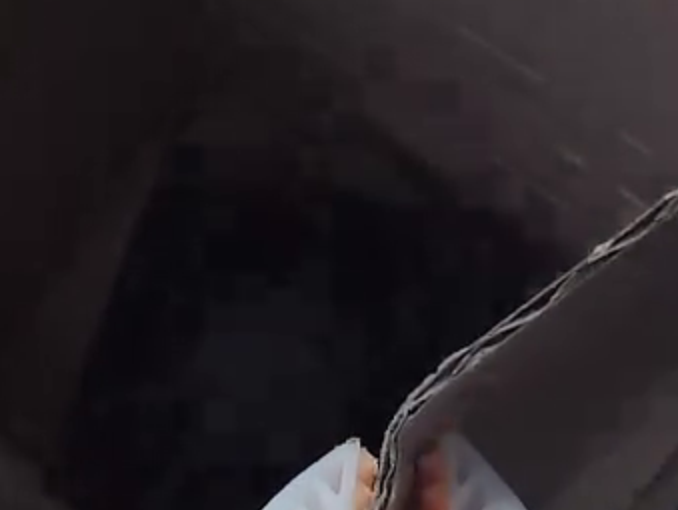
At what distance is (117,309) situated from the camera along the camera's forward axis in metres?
0.30

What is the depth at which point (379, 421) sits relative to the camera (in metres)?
0.28

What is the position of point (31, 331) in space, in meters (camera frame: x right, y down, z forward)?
(-0.088, 0.021, 0.305)

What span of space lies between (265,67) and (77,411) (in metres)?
0.11

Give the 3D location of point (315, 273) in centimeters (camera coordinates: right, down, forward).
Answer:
(-0.6, 0.5, 29.4)

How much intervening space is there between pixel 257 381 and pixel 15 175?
84 mm

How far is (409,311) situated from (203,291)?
57 millimetres

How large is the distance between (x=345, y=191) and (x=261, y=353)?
4.9 cm

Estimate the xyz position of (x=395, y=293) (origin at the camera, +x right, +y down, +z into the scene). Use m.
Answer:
(0.015, 0.010, 0.288)

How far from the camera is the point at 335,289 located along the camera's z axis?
0.957 ft

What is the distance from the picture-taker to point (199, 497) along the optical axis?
28.2cm

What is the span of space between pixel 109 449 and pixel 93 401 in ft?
0.05

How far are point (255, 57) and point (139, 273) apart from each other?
0.07 m

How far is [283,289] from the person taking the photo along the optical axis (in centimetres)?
29.5

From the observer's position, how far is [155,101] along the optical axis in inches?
11.93

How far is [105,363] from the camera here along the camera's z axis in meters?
0.30

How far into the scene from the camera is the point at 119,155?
303 mm

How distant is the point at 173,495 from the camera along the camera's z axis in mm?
284
